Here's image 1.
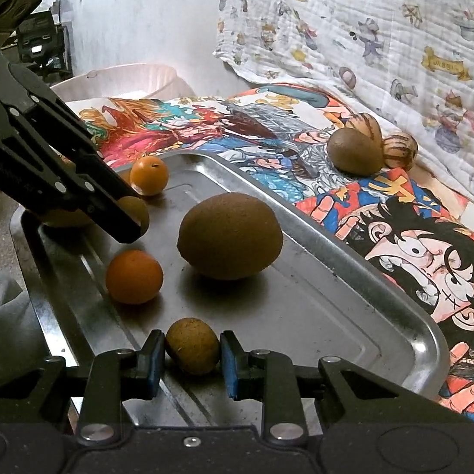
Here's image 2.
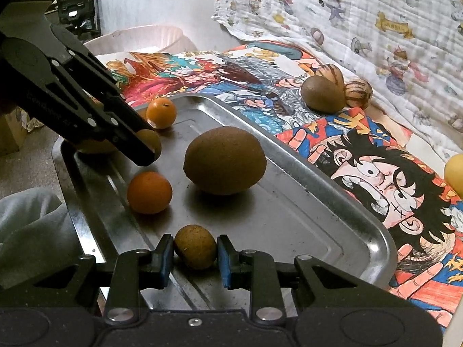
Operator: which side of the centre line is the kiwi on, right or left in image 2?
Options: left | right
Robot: right
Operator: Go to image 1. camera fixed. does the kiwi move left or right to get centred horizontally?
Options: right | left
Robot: left
